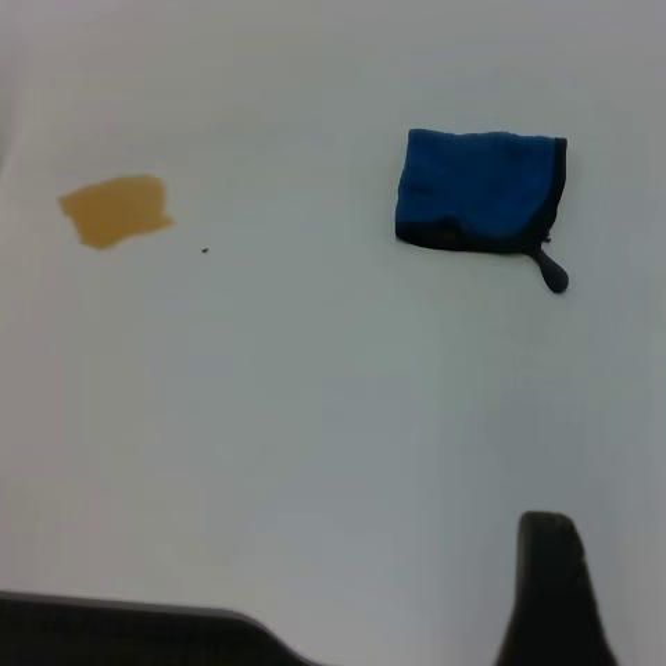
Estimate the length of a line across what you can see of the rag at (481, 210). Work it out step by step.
True size ≈ 11.3 cm
Edges: (396, 208), (555, 213)
Size in the image = √((555 − 396)² + (213 − 208)²) = 159 px
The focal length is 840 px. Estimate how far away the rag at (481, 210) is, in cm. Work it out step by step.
Distance from the camera = focal length × true size / size in the image = 840 × 11.3 / 159 = 59.7 cm
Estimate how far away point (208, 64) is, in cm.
69.5
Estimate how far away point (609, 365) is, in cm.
54.4
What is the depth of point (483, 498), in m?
0.50
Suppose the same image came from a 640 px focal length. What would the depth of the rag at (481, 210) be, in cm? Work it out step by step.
Distance from the camera = focal length × true size / size in the image = 640 × 11.3 / 159 = 45.5 cm
